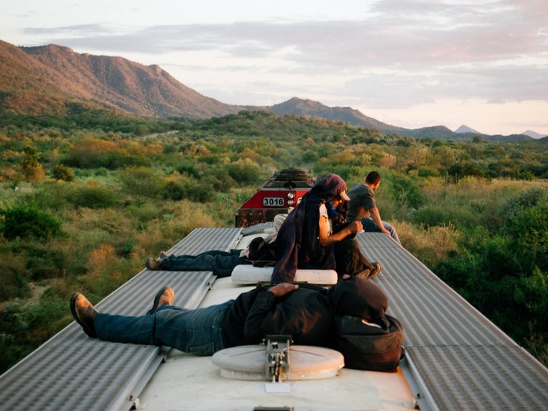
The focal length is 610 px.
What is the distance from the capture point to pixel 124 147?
35.2 m

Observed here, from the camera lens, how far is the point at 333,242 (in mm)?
5259

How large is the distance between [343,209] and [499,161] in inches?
1173

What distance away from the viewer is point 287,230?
5.08 meters

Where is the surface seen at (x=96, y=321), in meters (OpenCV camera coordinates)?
(-1.18, 0.78, 4.06)

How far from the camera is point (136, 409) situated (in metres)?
2.88

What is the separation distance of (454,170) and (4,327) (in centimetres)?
1964

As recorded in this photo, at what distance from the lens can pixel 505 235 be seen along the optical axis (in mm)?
9182

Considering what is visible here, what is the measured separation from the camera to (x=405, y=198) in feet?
53.7

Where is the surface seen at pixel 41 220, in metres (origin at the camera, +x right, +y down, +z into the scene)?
(-4.30, 0.27, 11.24)

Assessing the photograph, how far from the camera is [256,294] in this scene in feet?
12.6

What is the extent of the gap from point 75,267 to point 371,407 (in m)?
7.42

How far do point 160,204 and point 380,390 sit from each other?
1431cm

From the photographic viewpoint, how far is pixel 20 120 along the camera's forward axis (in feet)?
205

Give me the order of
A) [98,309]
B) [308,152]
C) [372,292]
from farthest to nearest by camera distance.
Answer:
[308,152]
[98,309]
[372,292]

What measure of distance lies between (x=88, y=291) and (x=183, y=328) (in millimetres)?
4731

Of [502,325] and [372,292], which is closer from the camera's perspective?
[372,292]

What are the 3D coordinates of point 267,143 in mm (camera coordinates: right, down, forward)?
(-512, -5120, 50716)

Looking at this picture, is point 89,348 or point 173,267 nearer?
point 89,348

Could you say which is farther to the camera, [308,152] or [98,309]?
[308,152]

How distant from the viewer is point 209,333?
383 centimetres

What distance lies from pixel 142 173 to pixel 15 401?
17125 mm

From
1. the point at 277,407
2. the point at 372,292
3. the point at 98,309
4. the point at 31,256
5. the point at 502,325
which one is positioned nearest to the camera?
the point at 277,407
